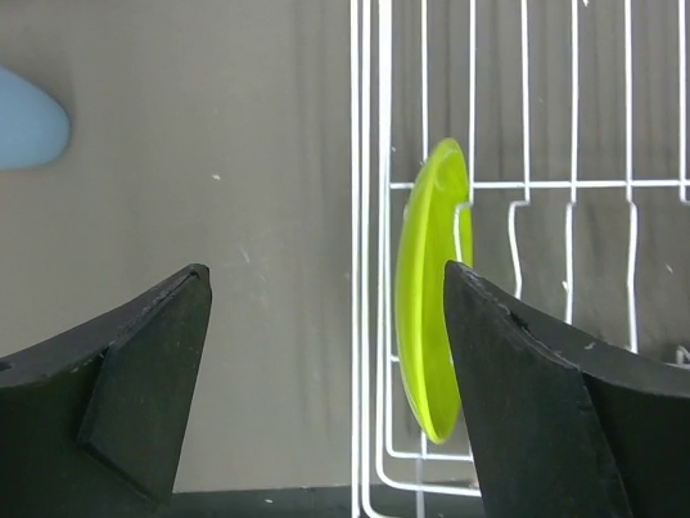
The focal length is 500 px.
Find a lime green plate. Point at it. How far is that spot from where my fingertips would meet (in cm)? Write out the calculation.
Where the fingertips would meet: pixel (324, 275), depth ~ 14.9 cm
Lime green plate: pixel (441, 187), depth ~ 22.4 cm
Forward = object depth - fingertip depth = 22.4 - 14.9 = 7.5 cm
Right of the fingertips ~ 5.3 cm
Down from the fingertips ~ -3.0 cm
Straight-line distance = sqrt(forward**2 + right**2 + down**2) = sqrt(7.5**2 + 5.3**2 + (-3.0)**2) = 9.7 cm
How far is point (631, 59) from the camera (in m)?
0.320
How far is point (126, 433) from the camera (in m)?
0.088
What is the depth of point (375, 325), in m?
0.344
